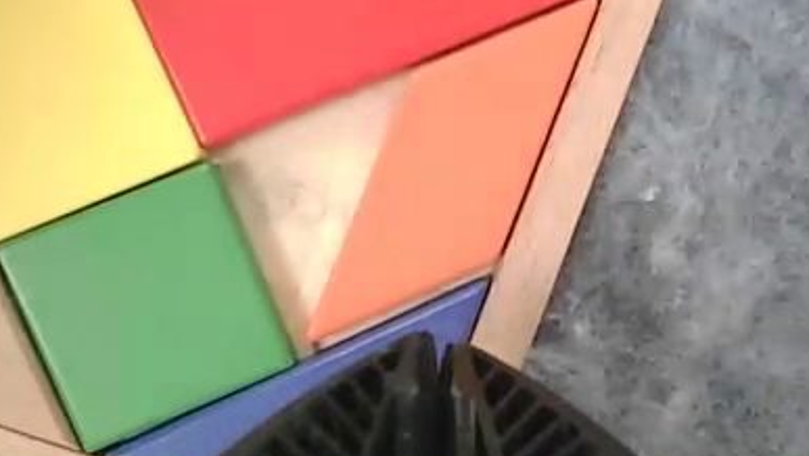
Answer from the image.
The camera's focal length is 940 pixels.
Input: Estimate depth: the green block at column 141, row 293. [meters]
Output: 0.150 m
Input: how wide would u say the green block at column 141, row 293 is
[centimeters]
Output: 3.5 cm
